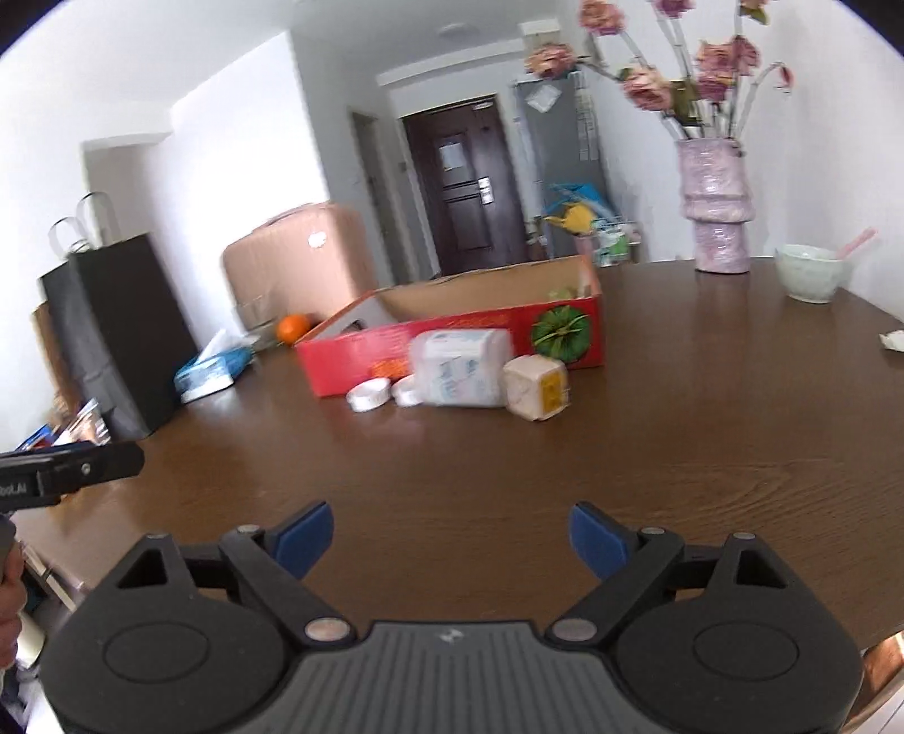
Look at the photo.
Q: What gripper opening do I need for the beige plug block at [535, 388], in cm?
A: 5.2 cm.
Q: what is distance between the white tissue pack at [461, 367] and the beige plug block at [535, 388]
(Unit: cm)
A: 6.8 cm.
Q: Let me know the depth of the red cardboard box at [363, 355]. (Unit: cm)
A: 43.2 cm.
